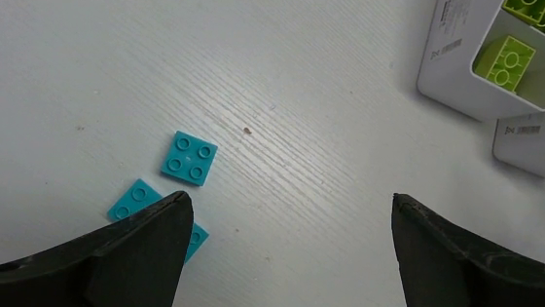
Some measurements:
Would the cyan lego at (x=189, y=159) make it through a 10 mm-wide passage?
Options: Yes | No
No
Measure the straight-line distance from the cyan lego at (x=189, y=159) to the white container at (x=470, y=19).
Options: 168 mm | 256 mm
256 mm
camera to the white container at (x=470, y=19) distance pls
Options: 104 mm | 182 mm | 319 mm
319 mm
Guess how far the green brick at (x=502, y=62) is from the lens.
Options: 324 mm | 182 mm
324 mm
